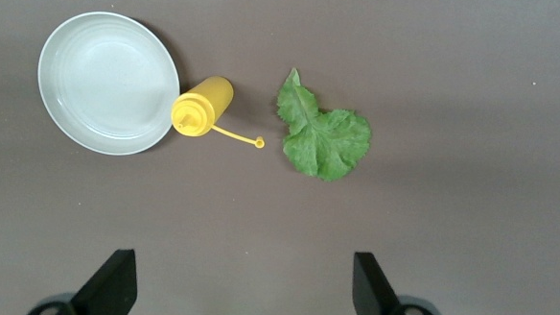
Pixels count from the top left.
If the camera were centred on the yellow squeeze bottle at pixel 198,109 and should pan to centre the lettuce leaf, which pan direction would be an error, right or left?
Left.
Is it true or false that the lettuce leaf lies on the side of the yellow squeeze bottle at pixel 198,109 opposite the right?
False.
